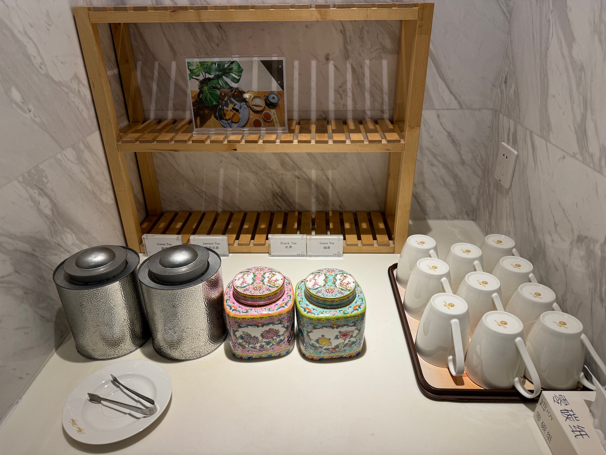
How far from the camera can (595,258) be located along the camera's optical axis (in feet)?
2.87

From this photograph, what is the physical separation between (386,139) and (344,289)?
18.9 inches

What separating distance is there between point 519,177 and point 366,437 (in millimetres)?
804

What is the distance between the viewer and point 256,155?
142 cm

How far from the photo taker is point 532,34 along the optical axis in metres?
1.11

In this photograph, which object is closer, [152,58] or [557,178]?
[557,178]

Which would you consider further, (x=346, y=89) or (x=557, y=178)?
(x=346, y=89)

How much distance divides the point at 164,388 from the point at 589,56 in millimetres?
1093

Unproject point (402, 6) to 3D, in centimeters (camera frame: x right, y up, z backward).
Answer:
(24, 52, -103)

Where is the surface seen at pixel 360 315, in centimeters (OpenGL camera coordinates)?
(12, -18, -90)

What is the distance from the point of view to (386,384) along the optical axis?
0.91 m

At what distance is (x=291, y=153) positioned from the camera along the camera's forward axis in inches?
55.9

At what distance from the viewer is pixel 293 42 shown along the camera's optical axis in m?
1.28

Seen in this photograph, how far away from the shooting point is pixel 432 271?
3.26 ft

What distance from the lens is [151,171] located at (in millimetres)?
1448

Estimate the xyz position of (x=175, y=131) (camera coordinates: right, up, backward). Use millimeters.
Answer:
(-375, 282, -1283)

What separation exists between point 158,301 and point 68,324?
0.35 m

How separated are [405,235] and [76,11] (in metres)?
1.03

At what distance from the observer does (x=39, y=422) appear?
2.76ft

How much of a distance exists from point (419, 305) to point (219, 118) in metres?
0.73

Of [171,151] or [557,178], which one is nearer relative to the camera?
[557,178]
